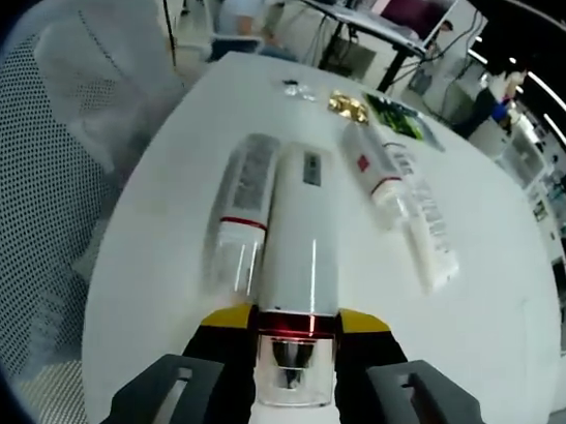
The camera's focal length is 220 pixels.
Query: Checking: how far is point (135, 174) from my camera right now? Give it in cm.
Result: 15.3 cm
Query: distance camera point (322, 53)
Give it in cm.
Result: 134.9 cm
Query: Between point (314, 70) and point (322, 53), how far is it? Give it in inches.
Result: 55.4 in
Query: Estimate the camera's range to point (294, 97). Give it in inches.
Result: 10.5 in
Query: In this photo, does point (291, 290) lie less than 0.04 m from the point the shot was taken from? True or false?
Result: false
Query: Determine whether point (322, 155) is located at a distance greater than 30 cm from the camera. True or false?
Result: false
